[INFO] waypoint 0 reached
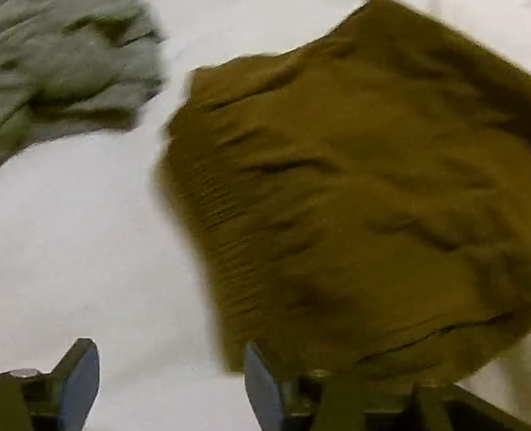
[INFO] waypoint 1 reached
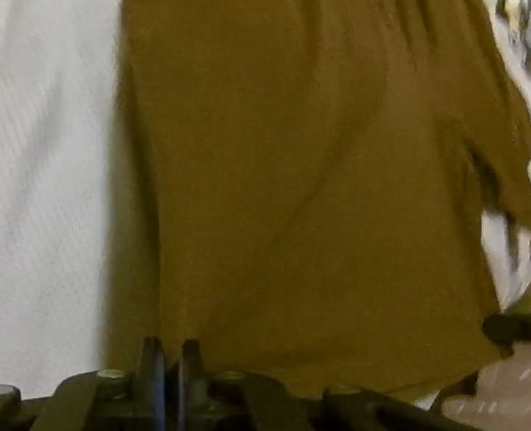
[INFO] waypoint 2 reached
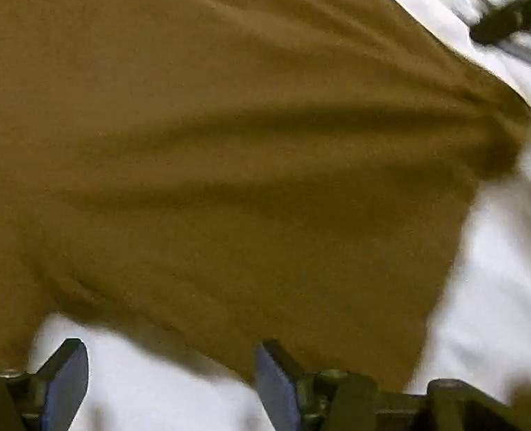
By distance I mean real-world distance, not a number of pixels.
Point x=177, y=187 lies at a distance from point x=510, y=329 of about eighteen centimetres.
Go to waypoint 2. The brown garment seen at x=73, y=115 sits twenty-two centimetres from the camera.
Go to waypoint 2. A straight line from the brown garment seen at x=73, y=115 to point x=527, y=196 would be twenty-five centimetres long.
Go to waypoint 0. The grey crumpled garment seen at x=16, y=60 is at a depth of twenty-seven centimetres.
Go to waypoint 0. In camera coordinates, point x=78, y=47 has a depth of twenty-nine centimetres.
